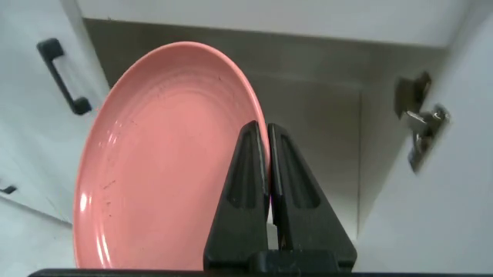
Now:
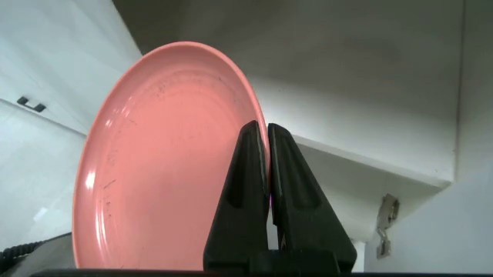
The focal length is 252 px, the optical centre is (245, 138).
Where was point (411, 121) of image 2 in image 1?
[334, 200]
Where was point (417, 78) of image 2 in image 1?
[337, 169]
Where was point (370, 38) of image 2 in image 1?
[305, 139]
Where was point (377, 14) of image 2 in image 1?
[310, 122]
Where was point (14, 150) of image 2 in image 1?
out of view
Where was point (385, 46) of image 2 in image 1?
[315, 145]
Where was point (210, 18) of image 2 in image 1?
hidden
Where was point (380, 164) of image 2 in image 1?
hidden
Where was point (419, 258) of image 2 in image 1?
out of view
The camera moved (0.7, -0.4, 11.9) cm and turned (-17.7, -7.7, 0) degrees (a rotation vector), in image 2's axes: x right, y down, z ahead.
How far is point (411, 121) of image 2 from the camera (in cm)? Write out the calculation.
In image 1: (334, 200)
Lens distortion: small
Without the rotation = (334, 200) rotated by (17.7, 7.7, 0) degrees = (371, 122)
Disparity in x = 371 - 411 = -40 px
Pixels from centre = 371 - 245 = 126 px
Depth = (focal length * move right - pixels from centre * move ahead) / disparity = (252 * 0.7 - 126 * 11.9) / (-40) = (176.4 - 1499.4) / (-40) = -1323 / (-40) = 33.1 cm
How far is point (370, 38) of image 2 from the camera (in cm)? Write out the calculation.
In image 1: (305, 139)
Lens distortion: small
Without the rotation = (305, 139) rotated by (17.7, 7.7, 0) degrees = (346, 57)
Disparity in x = 346 - 370 = -24 px
Pixels from centre = 346 - 245 = 101 px
Depth = (focal length * move right - pixels from centre * move ahead) / disparity = (252 * 0.7 - 101 * 11.9) / (-24) = (176.4 - 1201.9) / (-24) = -1025.5 / (-24) = 42.7 cm
